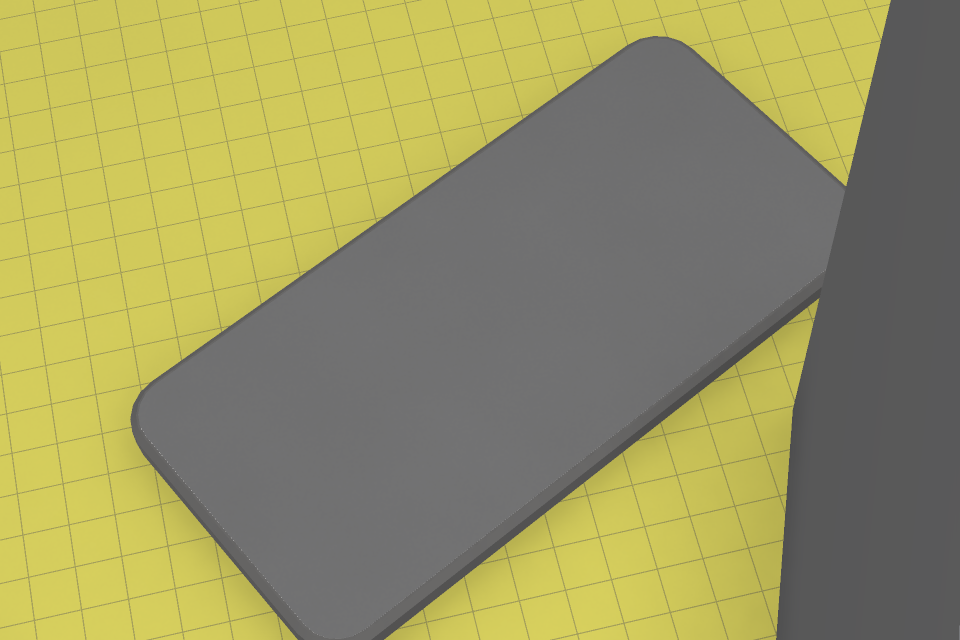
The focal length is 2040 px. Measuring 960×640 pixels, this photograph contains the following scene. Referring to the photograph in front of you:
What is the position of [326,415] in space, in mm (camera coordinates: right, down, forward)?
(-33, 20, 435)

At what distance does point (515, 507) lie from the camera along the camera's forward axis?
1.388 ft

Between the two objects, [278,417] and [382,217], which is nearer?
[278,417]

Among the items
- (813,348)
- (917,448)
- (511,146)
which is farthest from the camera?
(511,146)

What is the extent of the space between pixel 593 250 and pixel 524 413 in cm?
4.3

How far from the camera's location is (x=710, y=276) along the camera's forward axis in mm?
449

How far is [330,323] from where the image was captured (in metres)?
0.445

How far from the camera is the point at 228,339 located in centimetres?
44.4

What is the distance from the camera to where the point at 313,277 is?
17.77 inches

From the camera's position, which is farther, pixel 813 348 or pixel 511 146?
pixel 511 146

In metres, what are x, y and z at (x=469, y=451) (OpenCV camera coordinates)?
(-0.002, 0.028, 0.430)

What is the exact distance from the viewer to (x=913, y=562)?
0.725 ft

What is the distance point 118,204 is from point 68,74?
1.58 inches

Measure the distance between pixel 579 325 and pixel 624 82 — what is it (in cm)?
6.6

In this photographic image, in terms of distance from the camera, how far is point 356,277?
451mm

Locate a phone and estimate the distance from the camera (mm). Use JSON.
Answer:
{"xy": [492, 341], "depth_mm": 442}

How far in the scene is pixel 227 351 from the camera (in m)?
0.443

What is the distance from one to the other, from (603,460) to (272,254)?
92 mm
